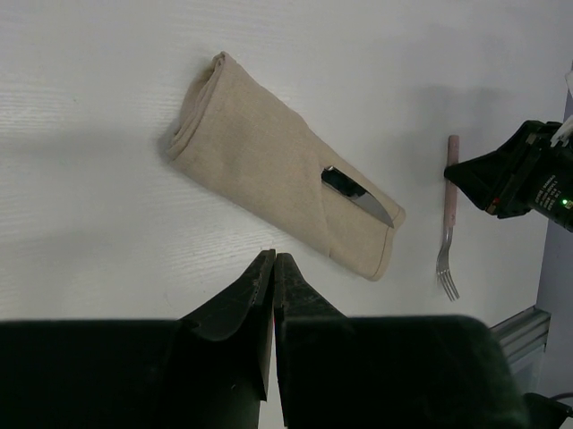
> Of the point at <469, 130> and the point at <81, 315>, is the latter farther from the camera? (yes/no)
no
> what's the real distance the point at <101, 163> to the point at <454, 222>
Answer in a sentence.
They're about 421 mm apart.
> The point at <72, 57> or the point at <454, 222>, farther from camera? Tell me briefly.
Probably the point at <454, 222>.
